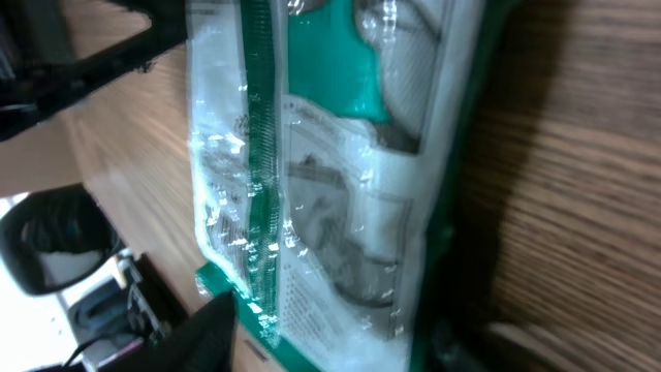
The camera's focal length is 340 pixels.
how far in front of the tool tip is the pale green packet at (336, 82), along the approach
1.2 cm

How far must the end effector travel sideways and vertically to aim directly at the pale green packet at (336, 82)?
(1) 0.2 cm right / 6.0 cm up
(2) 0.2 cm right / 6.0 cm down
1

